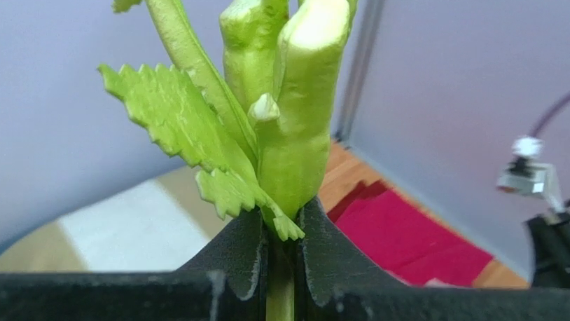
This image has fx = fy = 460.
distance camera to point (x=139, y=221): 62.2 centimeters
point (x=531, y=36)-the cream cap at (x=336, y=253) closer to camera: not in the image
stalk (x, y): (x=296, y=90)
